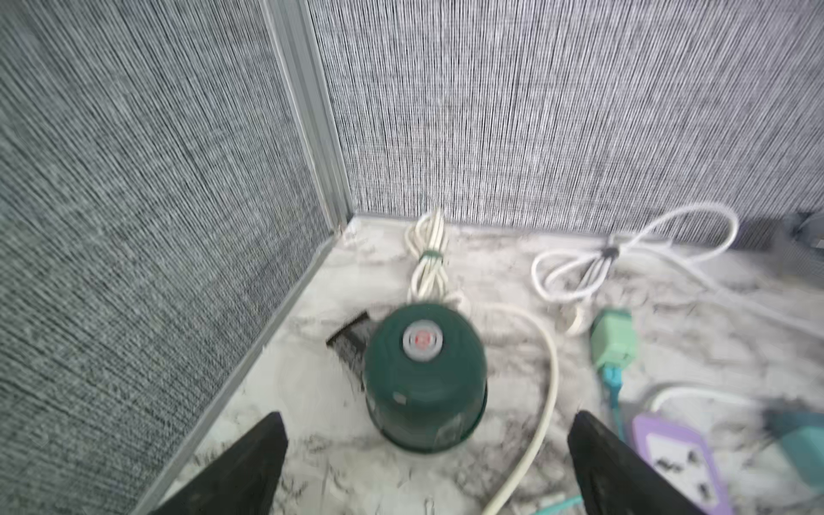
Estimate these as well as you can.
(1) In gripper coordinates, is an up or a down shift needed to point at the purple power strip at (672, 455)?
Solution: down
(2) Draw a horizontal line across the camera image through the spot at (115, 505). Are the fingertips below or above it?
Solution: above
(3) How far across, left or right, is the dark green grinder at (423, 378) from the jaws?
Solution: 2 mm right
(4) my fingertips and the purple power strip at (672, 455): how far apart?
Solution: 207 mm
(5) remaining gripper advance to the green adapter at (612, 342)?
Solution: 131 mm
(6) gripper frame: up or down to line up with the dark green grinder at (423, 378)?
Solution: down
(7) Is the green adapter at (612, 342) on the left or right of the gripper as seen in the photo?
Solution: right
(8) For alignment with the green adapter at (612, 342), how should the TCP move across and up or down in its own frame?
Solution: 166 mm right, then 82 mm down
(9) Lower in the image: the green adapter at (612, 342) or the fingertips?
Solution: the fingertips
